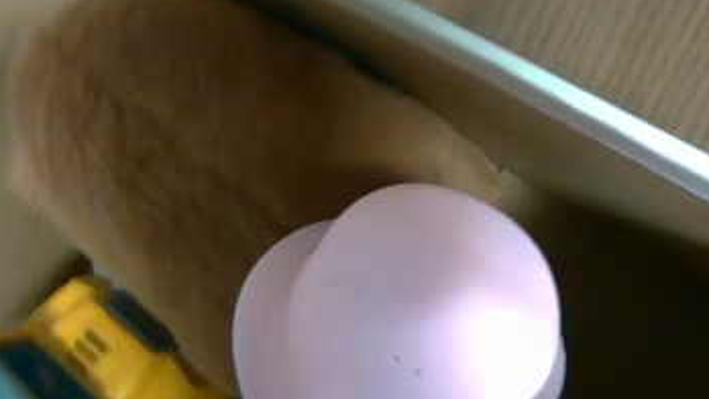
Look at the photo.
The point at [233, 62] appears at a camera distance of 13.2 centimeters.
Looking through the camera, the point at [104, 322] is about 15.2 centimeters away.
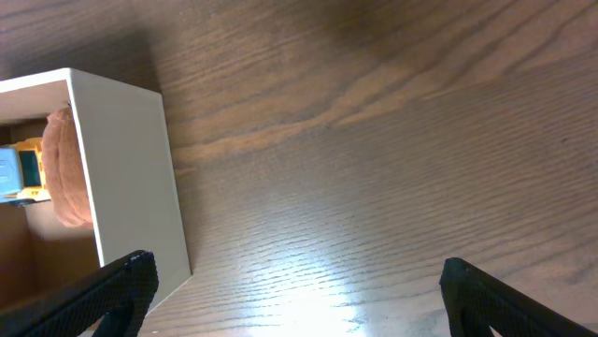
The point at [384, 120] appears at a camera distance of 26.6 centimeters.
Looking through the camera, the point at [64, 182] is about 22.3 centimeters away.
